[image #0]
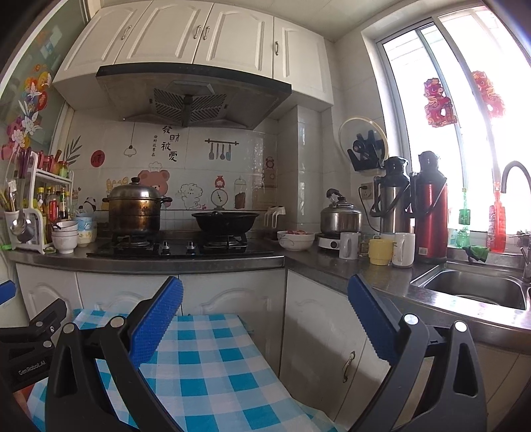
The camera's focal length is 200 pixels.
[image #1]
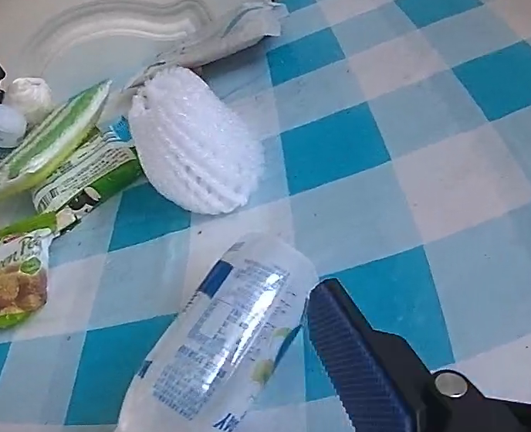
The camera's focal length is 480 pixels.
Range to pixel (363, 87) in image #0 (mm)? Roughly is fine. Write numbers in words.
Nine hundred fifty-two millimetres
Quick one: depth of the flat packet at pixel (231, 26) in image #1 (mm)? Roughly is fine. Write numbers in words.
Three hundred sixty-two millimetres
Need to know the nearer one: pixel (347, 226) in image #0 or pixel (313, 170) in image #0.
Pixel (347, 226) in image #0
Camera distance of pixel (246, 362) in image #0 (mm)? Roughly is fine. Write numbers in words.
Four hundred twenty-three millimetres
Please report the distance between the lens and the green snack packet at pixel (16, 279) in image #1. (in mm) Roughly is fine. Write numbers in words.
Two hundred fifty-six millimetres
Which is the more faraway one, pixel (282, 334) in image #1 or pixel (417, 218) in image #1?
Pixel (417, 218) in image #1
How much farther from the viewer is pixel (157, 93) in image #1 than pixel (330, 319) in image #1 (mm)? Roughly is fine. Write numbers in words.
One hundred thirty-eight millimetres
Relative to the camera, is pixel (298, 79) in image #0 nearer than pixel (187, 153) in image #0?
Yes
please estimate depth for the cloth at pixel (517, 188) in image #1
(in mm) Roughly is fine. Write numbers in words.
One hundred ninety-two millimetres
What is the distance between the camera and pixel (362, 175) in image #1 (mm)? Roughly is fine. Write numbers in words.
Two hundred thirty-seven millimetres
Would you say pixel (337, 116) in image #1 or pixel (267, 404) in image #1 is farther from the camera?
Pixel (337, 116) in image #1
